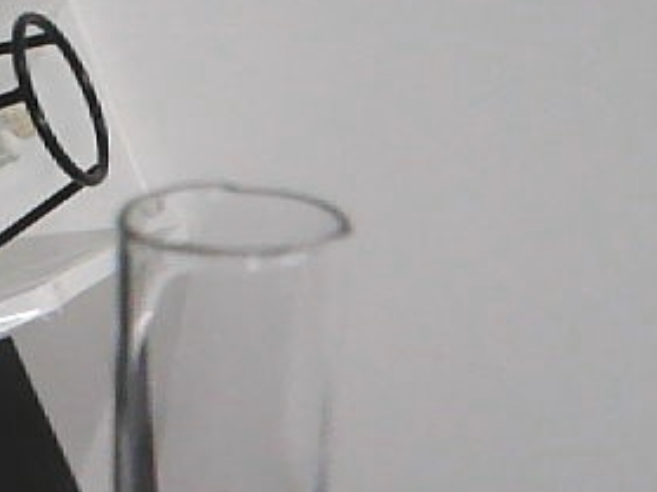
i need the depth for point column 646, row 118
615 millimetres
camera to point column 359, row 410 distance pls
652 millimetres
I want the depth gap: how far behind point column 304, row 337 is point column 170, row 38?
500 millimetres
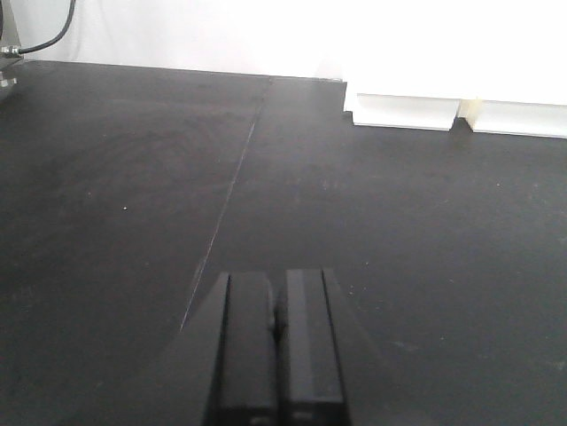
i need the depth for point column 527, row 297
336 millimetres
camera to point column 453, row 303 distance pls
327 millimetres
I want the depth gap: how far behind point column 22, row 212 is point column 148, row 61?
397 millimetres
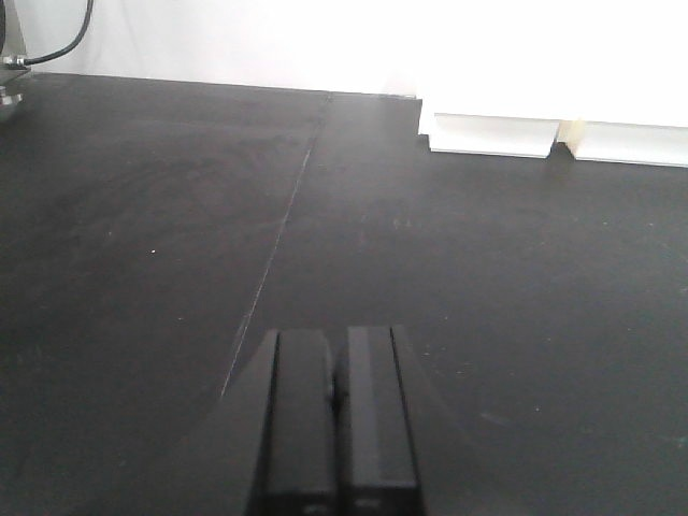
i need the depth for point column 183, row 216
465 millimetres
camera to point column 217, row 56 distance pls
786 millimetres
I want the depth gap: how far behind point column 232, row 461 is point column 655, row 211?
432 millimetres
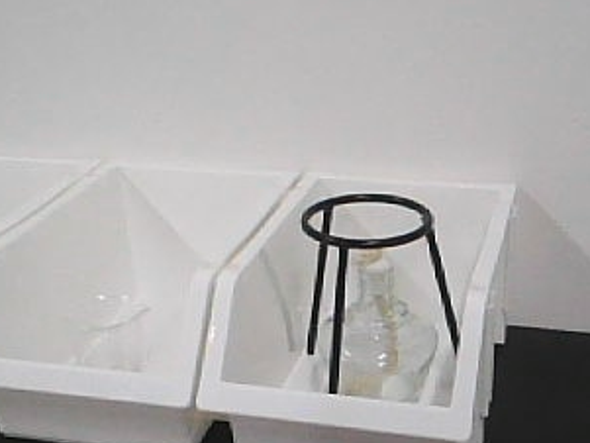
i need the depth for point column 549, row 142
666 millimetres
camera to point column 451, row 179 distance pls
696 millimetres
